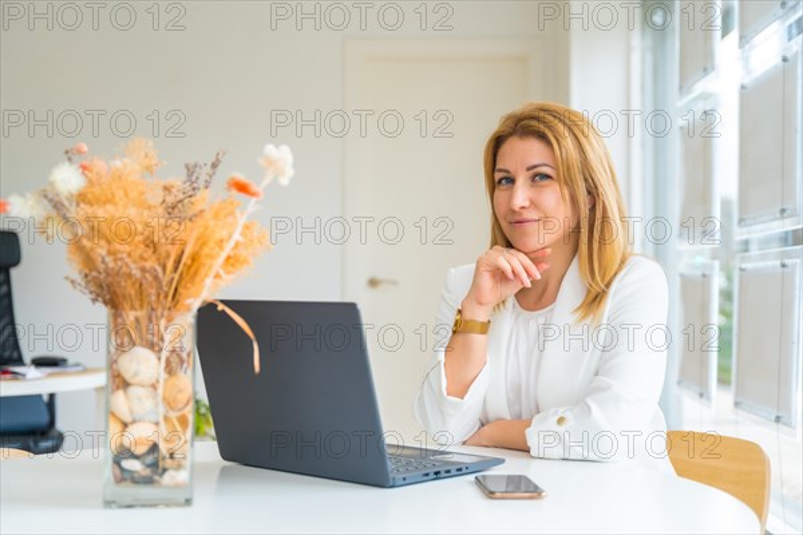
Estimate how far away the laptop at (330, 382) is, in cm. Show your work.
Opposite edges: (223, 459), (502, 459)
Physical size across the view ≈ 36.2 cm
Size in pixels = 502 − 223 = 279 px
Focal length ≈ 1040 px
Distance = focal length × physical size ÷ size in pixels = 1040 × 36.2 ÷ 279 = 134.9 cm
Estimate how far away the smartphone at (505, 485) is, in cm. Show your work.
Opposite edges: (477, 486), (541, 487)
Physical size across the view ≈ 7.6 cm
Size in pixels = √((541 − 477)² + (487 − 486)²) = 64 px
Distance = focal length × physical size ÷ size in pixels = 1040 × 7.6 ÷ 64 = 123.5 cm
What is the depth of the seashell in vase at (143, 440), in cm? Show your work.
Opposite edges: (122, 438), (158, 438)
Physical size across the view ≈ 3.9 cm
Size in pixels = 158 − 122 = 36 px
Distance = focal length × physical size ÷ size in pixels = 1040 × 3.9 ÷ 36 = 112.7 cm
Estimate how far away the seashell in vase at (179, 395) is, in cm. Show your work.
Opposite edges: (177, 374), (177, 411)
Physical size across the view ≈ 4.2 cm
Size in pixels = 411 − 374 = 37 px
Distance = focal length × physical size ÷ size in pixels = 1040 × 4.2 ÷ 37 = 118.1 cm
